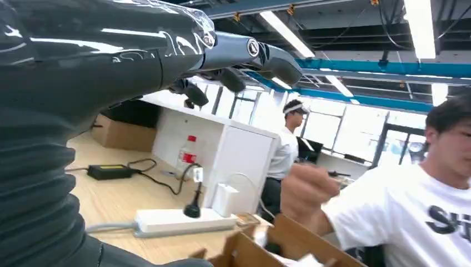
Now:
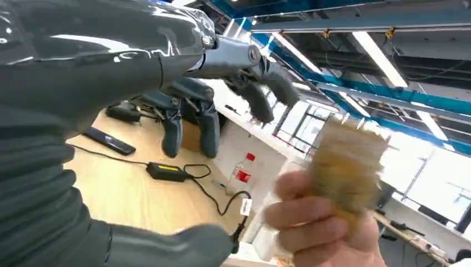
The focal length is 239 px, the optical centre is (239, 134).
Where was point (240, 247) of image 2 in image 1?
[202, 213]
